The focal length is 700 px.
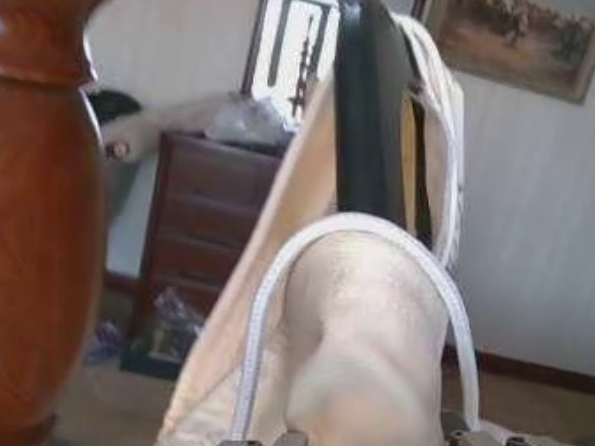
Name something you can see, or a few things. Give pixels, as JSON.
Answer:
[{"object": "clothes hanger", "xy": [376, 107]}]

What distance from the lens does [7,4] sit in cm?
21.9

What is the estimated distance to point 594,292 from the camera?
3427 millimetres

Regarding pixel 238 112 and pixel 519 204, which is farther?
pixel 519 204

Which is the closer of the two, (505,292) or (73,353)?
(73,353)

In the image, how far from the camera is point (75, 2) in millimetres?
232

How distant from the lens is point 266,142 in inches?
113.59

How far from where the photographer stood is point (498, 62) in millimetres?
3193

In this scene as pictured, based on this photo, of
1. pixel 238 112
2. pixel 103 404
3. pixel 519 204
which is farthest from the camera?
pixel 519 204

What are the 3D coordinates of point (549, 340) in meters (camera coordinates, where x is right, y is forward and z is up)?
(1.297, 3.486, -0.605)

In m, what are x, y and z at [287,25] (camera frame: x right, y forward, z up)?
(-0.039, 3.135, 0.866)

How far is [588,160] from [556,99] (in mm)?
335

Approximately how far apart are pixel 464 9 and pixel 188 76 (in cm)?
127.6

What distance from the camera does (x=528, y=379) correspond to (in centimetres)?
350.5

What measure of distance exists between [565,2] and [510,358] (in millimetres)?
1730

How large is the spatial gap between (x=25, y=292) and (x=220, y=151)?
2619mm

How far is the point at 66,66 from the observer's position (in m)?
0.237

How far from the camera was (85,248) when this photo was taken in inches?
9.95
